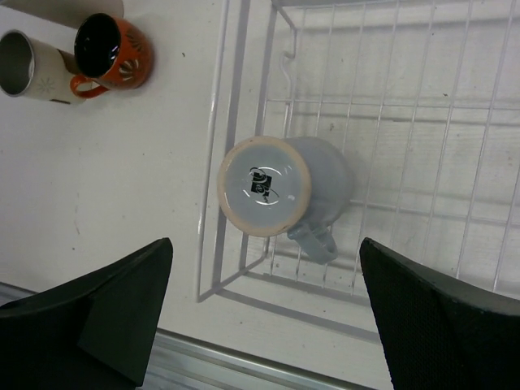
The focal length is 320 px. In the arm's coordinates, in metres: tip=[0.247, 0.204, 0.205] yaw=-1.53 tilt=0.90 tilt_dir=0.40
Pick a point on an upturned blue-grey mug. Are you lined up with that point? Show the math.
Upturned blue-grey mug: pixel (321, 191)
Spot straight below the gripper: (309, 221)
Gap right in the image: about 0.007 m
Gap up in the image: about 0.021 m
Image right, in the arm's axes = (cos(yaw), sin(yaw)) = (cos(-1.53), sin(-1.53)) = (0.041, -0.999)
Image up, in the arm's axes = (-sin(yaw), cos(yaw)) = (0.999, 0.041)
Move = gap right * image right + gap up * image up = 0.007 * (0.041, -0.999) + 0.021 * (0.999, 0.041) = (0.021, -0.006) m
New position = tip + move = (0.247, 0.204) + (0.021, -0.006) = (0.268, 0.198) m
Length of the move = sqrt(0.021^2 + (-0.006)^2) = 0.022 m
Lined up (within 0.02 m)? 0.022 >= 0.02, so no
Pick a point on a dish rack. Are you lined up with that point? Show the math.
Dish rack: pixel (406, 106)
Spot straight below the gripper: (309, 221)
Gap right in the image: about 0.059 m
Gap up in the image: about 0.098 m
Image right, in the arm's axes = (cos(yaw), sin(yaw)) = (cos(-1.53), sin(-1.53)) = (0.041, -0.999)
Image up, in the arm's axes = (-sin(yaw), cos(yaw)) = (0.999, 0.041)
Move = gap right * image right + gap up * image up = 0.059 * (0.041, -0.999) + 0.098 * (0.999, 0.041) = (0.100, -0.055) m
New position = tip + move = (0.247, 0.204) + (0.100, -0.055) = (0.347, 0.149) m
Length of the move = sqrt(0.100^2 + (-0.055)^2) = 0.114 m
Lined up (within 0.02 m)? 0.114 >= 0.02, so no
